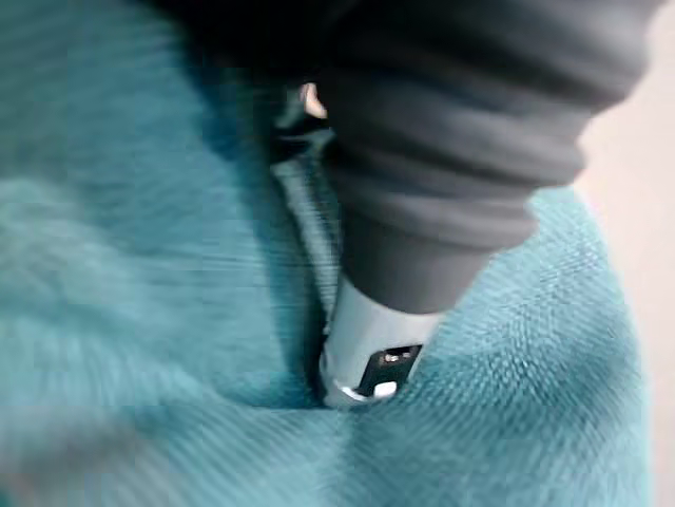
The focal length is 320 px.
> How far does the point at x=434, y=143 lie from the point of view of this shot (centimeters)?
Maybe 7.4 cm.
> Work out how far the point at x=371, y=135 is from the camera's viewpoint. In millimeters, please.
Around 79 mm.
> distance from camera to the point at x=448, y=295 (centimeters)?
The depth is 8.4 cm.
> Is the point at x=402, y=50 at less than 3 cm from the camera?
No
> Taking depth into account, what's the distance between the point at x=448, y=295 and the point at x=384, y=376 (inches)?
1.1 in
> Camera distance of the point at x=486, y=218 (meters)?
Looks like 0.092 m.
